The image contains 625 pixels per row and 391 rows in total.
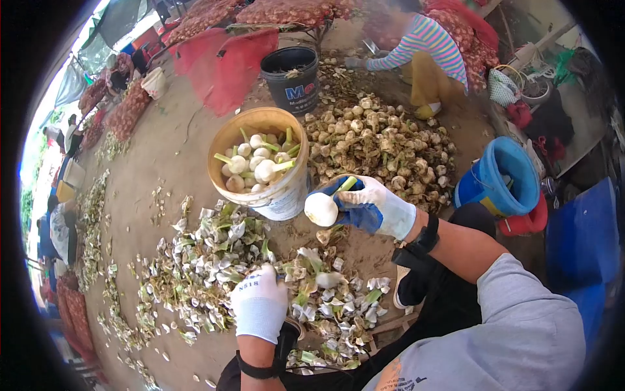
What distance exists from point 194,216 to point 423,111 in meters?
1.450

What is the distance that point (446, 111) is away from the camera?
3.457ft

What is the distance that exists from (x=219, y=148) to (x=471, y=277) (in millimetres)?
767

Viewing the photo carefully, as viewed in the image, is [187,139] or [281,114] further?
[187,139]

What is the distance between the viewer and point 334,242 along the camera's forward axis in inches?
31.97

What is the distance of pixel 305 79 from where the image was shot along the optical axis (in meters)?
0.820

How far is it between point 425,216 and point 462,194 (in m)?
0.680

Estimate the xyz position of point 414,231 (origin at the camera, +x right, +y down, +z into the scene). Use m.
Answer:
(0.147, 0.052, 0.314)

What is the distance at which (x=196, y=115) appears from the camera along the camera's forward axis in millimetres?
1152

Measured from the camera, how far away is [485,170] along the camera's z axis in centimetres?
58.7

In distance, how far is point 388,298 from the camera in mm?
745

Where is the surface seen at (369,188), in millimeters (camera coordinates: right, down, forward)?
(69, -19, 322)

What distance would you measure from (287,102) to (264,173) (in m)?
0.605

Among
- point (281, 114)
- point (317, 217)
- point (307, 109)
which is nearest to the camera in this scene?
point (317, 217)

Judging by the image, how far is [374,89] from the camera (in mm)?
1155

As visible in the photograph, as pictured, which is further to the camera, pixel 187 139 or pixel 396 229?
pixel 187 139

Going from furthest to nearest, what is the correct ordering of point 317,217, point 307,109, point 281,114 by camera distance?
point 307,109 → point 281,114 → point 317,217

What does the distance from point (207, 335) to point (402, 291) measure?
3.083 ft

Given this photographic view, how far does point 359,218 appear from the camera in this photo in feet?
1.177

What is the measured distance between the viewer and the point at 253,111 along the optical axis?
2.008 feet

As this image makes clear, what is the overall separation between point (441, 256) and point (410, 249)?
0.060 meters

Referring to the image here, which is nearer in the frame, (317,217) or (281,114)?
(317,217)

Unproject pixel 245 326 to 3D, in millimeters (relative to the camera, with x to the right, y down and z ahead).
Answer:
(-115, 178, 227)
